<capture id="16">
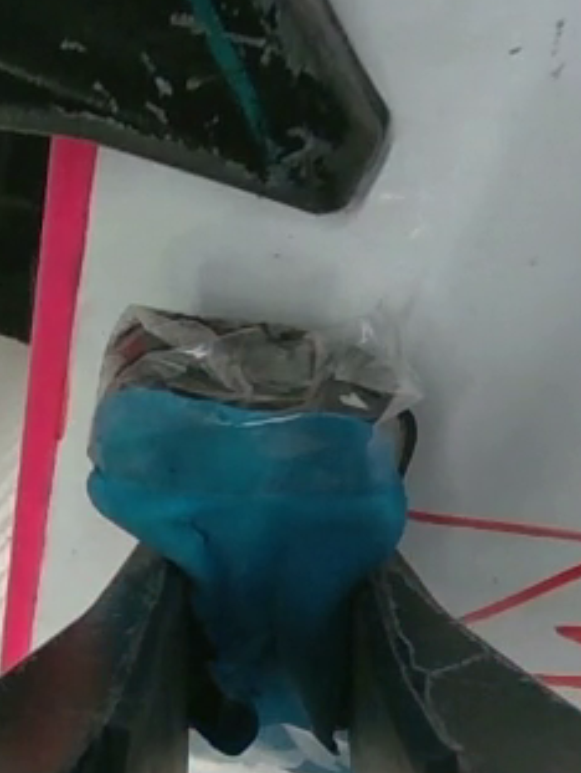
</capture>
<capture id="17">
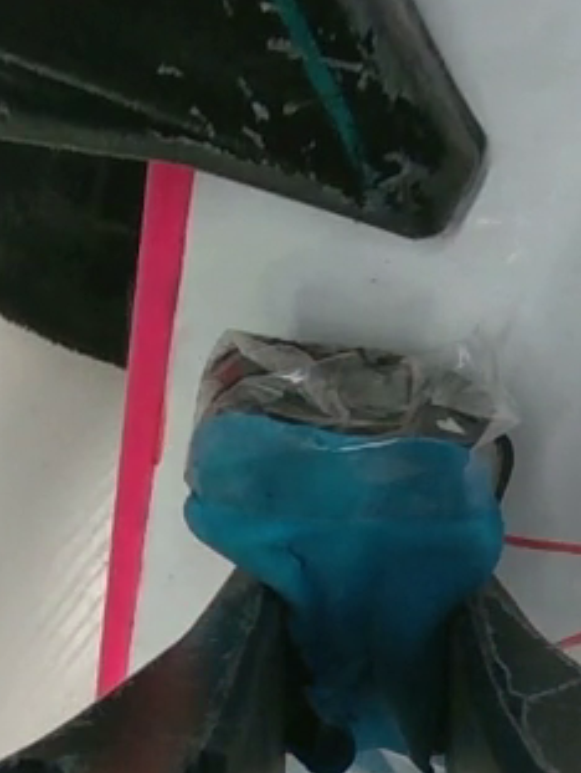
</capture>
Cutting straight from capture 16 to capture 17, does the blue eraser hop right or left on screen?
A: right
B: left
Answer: A: right
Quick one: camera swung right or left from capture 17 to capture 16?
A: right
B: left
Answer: A: right
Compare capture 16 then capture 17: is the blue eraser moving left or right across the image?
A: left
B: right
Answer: B: right
